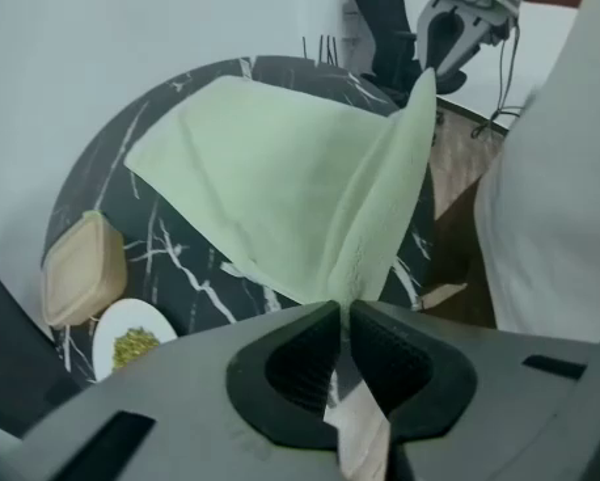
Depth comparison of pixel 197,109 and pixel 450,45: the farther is pixel 197,109.
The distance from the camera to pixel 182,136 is 30.4 cm.
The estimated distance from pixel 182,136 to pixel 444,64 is 41.9 cm.
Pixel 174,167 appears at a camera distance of 27.7 cm.
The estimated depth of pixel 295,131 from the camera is 27.8 cm.
